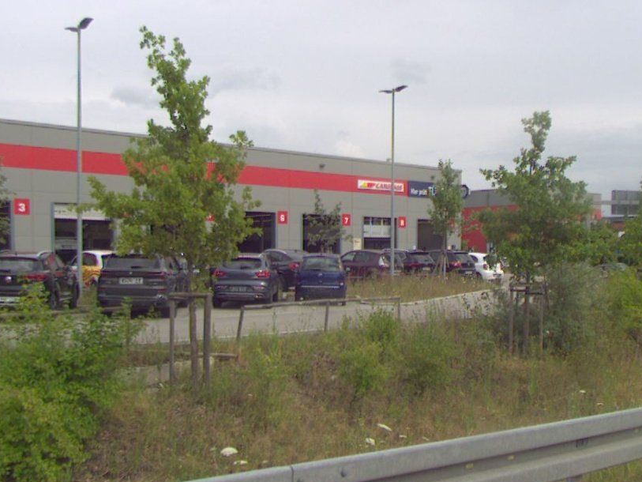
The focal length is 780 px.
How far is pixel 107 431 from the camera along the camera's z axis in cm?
1186

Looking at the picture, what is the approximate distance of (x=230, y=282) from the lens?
22.9m

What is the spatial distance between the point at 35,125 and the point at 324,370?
26.0 m

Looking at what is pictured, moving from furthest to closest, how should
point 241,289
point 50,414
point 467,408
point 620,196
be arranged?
point 620,196
point 241,289
point 467,408
point 50,414

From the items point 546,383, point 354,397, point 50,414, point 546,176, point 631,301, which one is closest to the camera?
point 50,414

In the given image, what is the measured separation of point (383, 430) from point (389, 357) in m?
1.75

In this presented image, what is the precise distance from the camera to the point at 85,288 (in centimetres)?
2330

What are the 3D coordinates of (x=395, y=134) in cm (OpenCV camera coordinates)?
(301, -411, 3191)

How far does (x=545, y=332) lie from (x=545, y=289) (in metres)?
1.02

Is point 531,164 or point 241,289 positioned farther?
point 241,289

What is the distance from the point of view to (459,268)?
112 ft

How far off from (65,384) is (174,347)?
285 centimetres

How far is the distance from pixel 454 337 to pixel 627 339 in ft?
23.5

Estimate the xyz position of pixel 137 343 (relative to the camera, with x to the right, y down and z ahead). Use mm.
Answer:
(-3385, 1823, 14413)

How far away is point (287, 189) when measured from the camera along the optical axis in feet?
151

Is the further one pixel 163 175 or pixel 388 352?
pixel 388 352

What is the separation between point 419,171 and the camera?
53190mm

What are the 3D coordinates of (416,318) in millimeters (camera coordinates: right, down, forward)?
(2307, 1812, 18829)

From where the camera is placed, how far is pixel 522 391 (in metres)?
17.4

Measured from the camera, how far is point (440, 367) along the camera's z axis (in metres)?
15.9

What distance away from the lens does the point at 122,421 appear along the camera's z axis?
12143mm

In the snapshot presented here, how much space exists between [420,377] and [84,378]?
24.2ft
